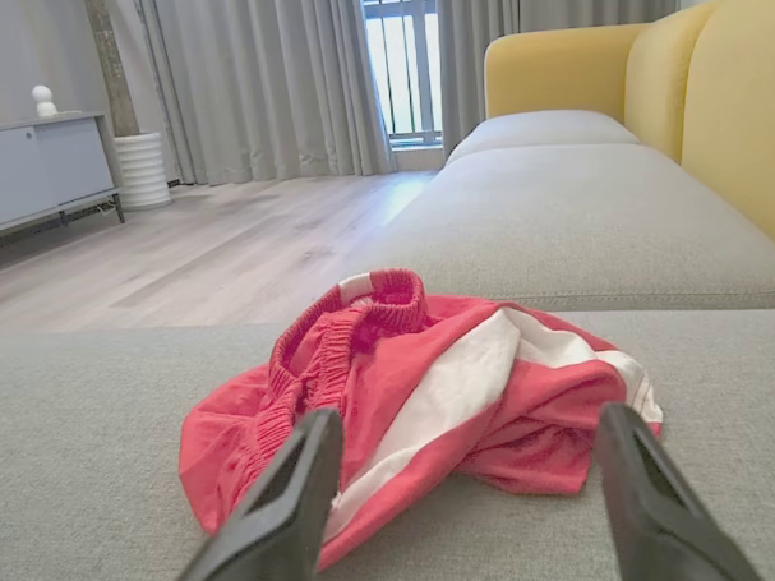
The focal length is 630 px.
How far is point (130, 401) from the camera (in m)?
0.386
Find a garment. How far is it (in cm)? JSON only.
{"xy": [409, 390], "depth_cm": 27.8}
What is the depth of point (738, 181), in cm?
103.7
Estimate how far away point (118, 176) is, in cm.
300.2
